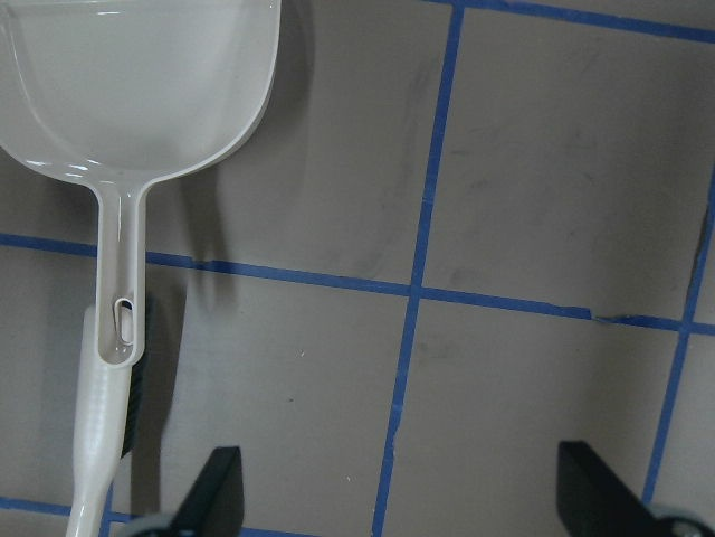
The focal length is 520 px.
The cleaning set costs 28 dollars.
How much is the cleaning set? 28 dollars
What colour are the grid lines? The grid lines are blue.
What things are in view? A dustpan, what looks like a brush partly under its handle, a surface with grid lines, and the gripper's fingers.
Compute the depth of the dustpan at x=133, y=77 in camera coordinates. 41.6 cm
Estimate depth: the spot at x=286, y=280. 43.8 cm
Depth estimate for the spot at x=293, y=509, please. 46.0 cm
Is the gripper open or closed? The gripper is open.
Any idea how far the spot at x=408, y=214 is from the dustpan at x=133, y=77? 24.8 cm
